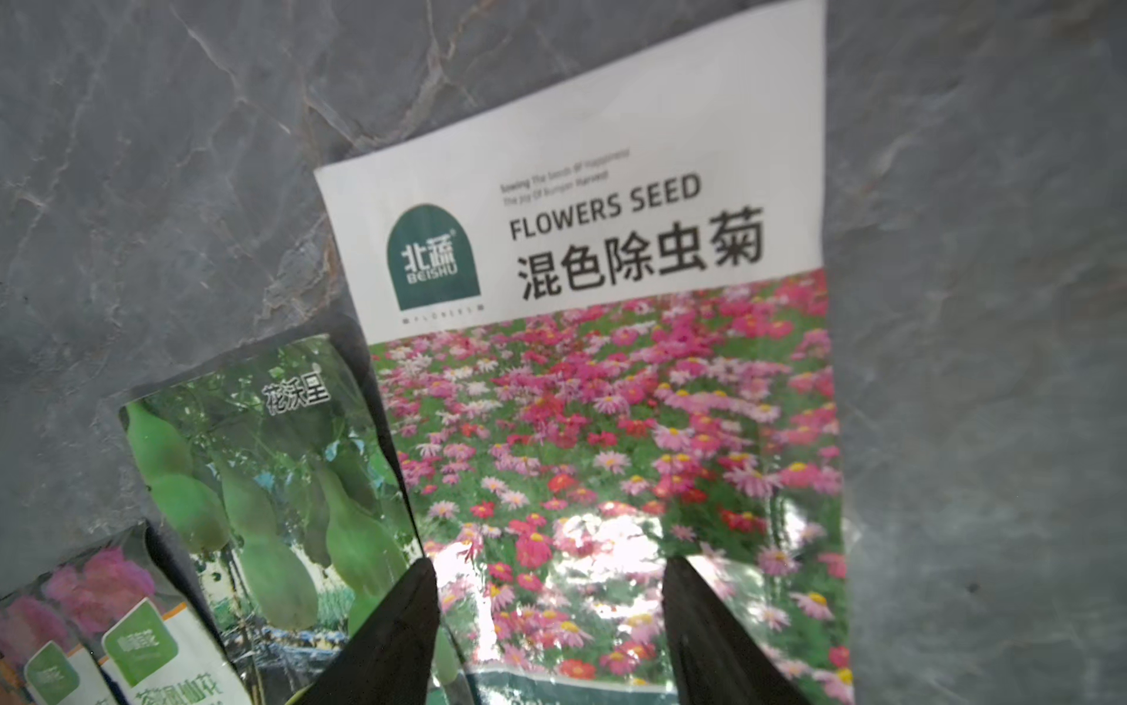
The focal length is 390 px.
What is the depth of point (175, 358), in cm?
14.1
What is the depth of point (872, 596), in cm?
9.2
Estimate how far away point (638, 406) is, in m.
0.096
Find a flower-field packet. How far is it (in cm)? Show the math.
Pixel: (608, 398)
Endpoints: (374, 370), (831, 352)
Span in pixels = √((831 − 374)² + (370 − 352)²) = 457 px
True span ≈ 11.5 cm
Depth = focal length × true span / span in pixels = 390 × 11.5 / 457 = 9.8 cm
